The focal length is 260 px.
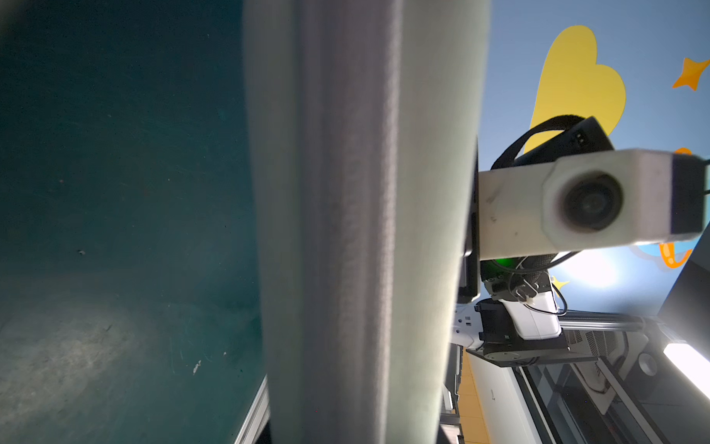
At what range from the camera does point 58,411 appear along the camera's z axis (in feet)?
0.462

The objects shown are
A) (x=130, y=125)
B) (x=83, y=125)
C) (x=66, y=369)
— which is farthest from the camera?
(x=130, y=125)

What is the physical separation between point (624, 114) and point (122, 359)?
87.5 centimetres

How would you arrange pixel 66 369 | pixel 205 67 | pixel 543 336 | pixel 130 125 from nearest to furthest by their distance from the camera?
1. pixel 66 369
2. pixel 130 125
3. pixel 205 67
4. pixel 543 336

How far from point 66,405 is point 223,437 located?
18.4cm

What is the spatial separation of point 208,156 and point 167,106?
5.5 centimetres

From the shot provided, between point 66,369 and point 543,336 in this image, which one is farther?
point 543,336

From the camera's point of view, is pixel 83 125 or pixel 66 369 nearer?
pixel 66 369

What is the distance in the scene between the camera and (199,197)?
0.261 meters

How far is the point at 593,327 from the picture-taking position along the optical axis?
75.5cm

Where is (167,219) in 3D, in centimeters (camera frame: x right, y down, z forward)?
(-16.3, -0.1, 22.2)

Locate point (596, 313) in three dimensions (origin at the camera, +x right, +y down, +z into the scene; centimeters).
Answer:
(71.2, 25.5, 76.3)

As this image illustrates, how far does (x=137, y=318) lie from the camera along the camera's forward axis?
0.190m

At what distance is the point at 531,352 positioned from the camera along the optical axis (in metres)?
0.407

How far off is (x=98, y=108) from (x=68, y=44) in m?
0.033

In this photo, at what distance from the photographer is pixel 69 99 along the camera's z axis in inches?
6.34

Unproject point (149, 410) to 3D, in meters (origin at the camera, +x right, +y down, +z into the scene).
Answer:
(-0.165, 0.141, 0.194)

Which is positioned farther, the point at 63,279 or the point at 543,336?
the point at 543,336

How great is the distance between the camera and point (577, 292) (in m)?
0.739

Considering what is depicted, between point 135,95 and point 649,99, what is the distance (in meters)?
0.846

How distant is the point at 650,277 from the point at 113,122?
110.1 centimetres

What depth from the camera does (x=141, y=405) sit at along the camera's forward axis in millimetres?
188

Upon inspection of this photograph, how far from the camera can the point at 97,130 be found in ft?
0.573
